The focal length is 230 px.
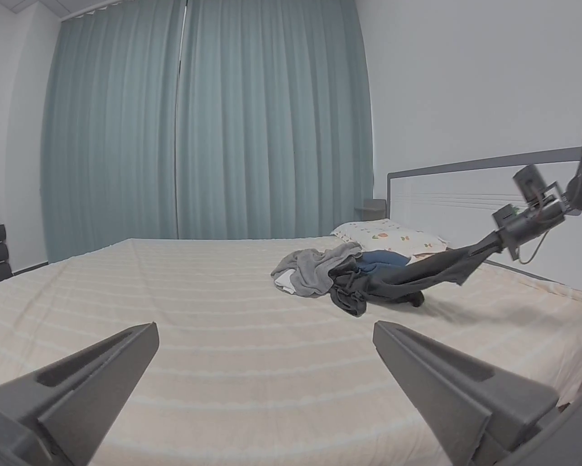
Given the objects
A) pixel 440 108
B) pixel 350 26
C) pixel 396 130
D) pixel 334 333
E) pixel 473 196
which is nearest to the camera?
pixel 334 333

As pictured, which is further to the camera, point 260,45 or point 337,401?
point 260,45

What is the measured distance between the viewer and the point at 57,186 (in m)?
1.612

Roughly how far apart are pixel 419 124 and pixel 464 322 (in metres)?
1.246

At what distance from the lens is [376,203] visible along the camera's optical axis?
189.8 centimetres

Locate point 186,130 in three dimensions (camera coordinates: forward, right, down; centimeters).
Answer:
(173.4, -86.9, -85.4)

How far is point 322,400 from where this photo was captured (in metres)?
0.329

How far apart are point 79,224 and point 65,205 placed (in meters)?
0.262

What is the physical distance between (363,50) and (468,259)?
224.5 cm

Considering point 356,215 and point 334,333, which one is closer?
point 334,333

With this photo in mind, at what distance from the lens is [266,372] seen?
39.2 centimetres

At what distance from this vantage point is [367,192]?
6.762 ft

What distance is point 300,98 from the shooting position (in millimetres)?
1816

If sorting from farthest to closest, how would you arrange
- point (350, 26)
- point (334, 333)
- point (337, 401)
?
point (350, 26) > point (334, 333) > point (337, 401)

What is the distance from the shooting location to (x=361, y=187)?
2.053 m

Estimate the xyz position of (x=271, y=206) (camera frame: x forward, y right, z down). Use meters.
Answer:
(1.926, -0.163, -0.218)

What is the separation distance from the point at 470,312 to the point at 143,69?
2685 mm

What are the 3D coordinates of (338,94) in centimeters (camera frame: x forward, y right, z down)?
(186.3, 44.1, -120.7)

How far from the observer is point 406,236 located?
3.750 feet

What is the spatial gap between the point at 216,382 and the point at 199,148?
1822 mm

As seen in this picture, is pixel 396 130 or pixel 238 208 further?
pixel 238 208

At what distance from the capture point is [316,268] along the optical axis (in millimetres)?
755

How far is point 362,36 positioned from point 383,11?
1.525 ft
